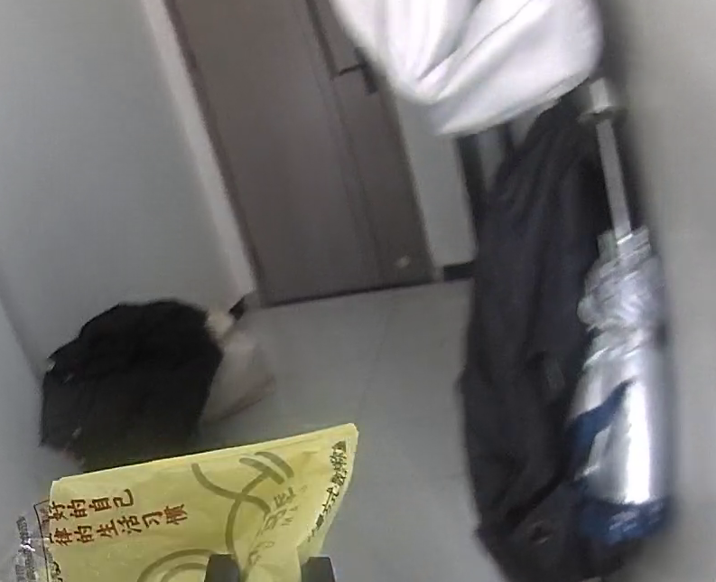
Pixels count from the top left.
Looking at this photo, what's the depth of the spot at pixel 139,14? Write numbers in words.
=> two thousand two hundred twenty-one millimetres
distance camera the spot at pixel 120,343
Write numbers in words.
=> one thousand two hundred twenty-five millimetres
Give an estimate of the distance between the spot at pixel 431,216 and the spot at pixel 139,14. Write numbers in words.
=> one thousand six hundred eighteen millimetres
